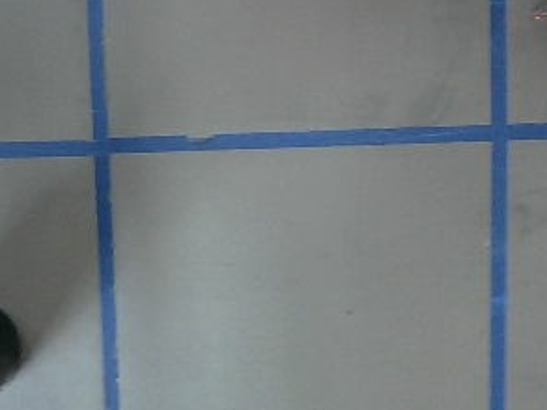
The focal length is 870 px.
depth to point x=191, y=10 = 530 millimeters
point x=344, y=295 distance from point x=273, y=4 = 185 millimeters
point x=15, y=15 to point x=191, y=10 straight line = 109 millimeters
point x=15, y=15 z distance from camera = 539 millimeters
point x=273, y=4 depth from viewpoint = 525 millimeters
